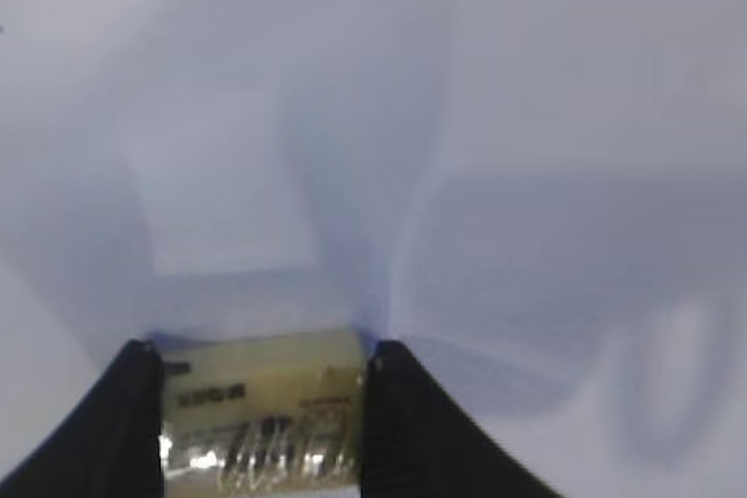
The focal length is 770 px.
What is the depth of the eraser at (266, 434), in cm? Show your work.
Real span ≈ 2.3 cm
Opposite edges: (256, 338), (273, 493)
Apparent span = √((273 - 256)² + (493 - 338)²) = 156 px
Depth = focal length · real span / apparent span = 770 · 2.3 / 156 = 11.4 cm
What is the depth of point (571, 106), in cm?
11.4
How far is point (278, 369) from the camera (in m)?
0.112
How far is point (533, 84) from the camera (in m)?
0.113
